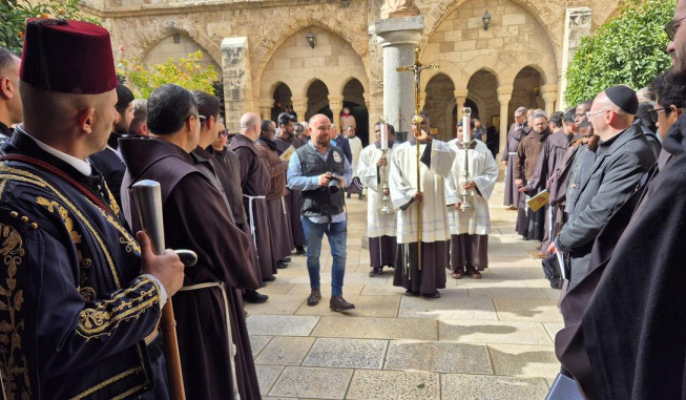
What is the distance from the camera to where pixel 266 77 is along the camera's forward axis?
1469cm

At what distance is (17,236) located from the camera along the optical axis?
1.13 metres

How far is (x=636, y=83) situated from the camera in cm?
602

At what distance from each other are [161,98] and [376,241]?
4.04 metres

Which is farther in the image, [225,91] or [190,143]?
[225,91]

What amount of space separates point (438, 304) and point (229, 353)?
2.95 m

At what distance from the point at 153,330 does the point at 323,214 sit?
3.12 meters

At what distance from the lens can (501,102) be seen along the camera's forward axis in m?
13.5

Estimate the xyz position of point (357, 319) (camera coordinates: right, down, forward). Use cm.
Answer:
(14, 118, 441)

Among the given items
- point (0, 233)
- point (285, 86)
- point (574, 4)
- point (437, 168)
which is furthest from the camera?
point (285, 86)

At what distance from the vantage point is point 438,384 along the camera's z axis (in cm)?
318

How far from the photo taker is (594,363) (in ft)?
3.58

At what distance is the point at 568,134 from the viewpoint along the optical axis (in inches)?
248

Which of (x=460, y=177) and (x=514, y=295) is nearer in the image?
(x=514, y=295)

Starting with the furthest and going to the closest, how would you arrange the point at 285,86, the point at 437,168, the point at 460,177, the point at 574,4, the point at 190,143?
1. the point at 285,86
2. the point at 574,4
3. the point at 460,177
4. the point at 437,168
5. the point at 190,143

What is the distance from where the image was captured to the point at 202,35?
14.5 metres

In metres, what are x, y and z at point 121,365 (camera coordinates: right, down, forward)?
(-0.69, 0.52, 1.41)

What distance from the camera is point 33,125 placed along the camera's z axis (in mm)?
1307

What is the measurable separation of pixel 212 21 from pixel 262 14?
1.68m

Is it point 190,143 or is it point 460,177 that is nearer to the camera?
point 190,143

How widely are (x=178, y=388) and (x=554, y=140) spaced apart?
630 cm

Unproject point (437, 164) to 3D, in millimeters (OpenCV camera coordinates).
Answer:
(1056, -399, 4999)

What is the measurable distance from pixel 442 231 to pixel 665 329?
4137 mm
